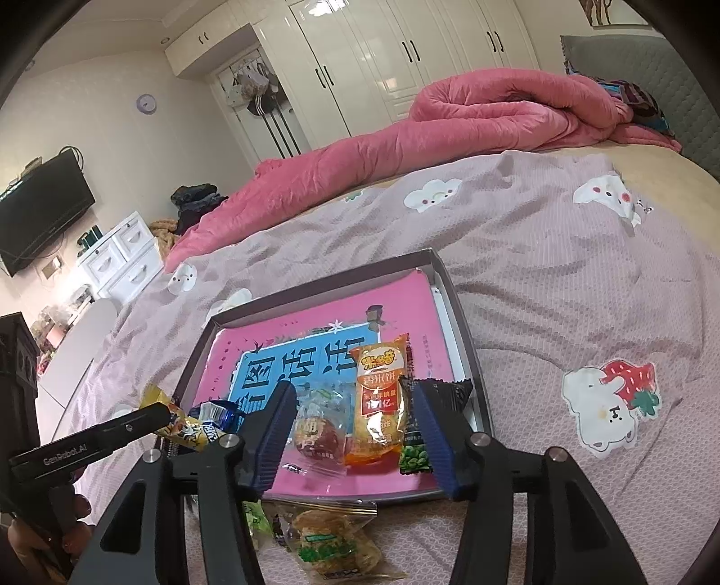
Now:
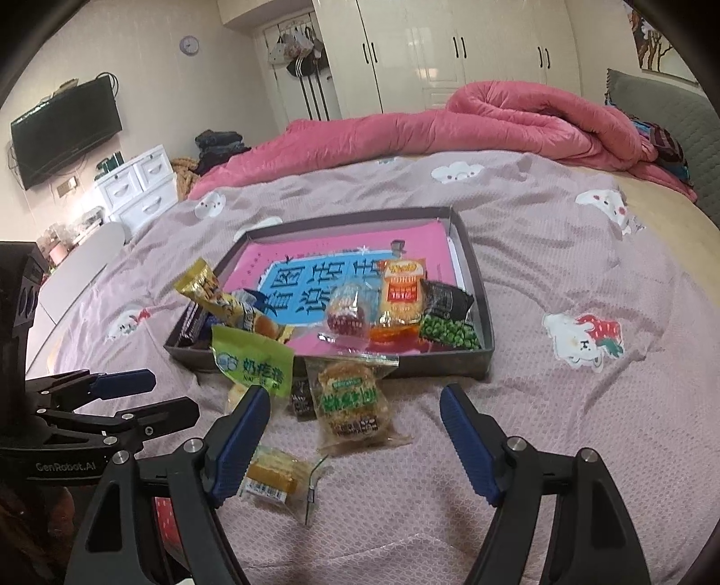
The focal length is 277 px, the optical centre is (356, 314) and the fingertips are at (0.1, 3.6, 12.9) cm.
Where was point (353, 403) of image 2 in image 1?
[331, 556]
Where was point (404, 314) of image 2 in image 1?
[383, 432]
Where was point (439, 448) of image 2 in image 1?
[437, 582]
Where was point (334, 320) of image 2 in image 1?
[301, 450]
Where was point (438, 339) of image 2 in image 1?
[426, 467]
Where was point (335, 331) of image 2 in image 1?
[307, 457]
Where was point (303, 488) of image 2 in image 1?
out of view
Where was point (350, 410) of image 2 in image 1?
[330, 561]
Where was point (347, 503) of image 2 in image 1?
out of view
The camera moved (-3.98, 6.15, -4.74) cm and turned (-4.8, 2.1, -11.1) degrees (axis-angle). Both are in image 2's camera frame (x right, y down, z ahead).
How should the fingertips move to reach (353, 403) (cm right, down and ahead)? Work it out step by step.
Same point in image 1: (331, 556)
Lens distortion: too large to triangulate
Depth ~ 16.4 cm
Right of the camera ~ -0.2 cm
Down from the camera ~ 5.5 cm
Offset = (right, down, depth) - fingertips = (-0.2, 5.5, 16.4) - (0.1, 3.6, 12.9) = (-0.3, 1.9, 3.5) cm
Between the fingers? no
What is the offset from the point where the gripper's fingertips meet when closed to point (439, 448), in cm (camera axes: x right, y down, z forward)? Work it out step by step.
Same point in image 1: (437, 582)
Lens distortion: too large to triangulate
Depth ~ 15.4 cm
Right of the camera ~ 5.2 cm
Down from the camera ~ 8.4 cm
Offset = (right, down, depth) - fingertips = (5.2, 8.4, 15.4) - (0.1, 3.6, 12.9) = (5.1, 4.8, 2.5) cm
Between the fingers? no
